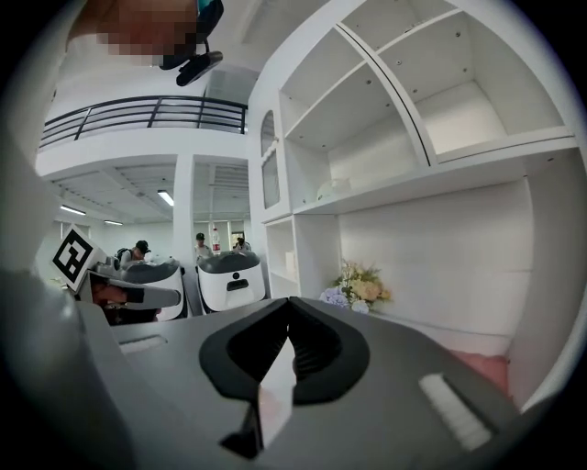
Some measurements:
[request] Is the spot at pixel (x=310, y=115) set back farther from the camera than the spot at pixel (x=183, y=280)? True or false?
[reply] False.
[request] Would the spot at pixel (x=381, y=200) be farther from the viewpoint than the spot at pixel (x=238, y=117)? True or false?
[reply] False.
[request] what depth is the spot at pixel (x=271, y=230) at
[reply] 73.7 centimeters.
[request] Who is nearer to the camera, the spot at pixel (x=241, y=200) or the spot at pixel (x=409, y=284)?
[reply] The spot at pixel (x=409, y=284).
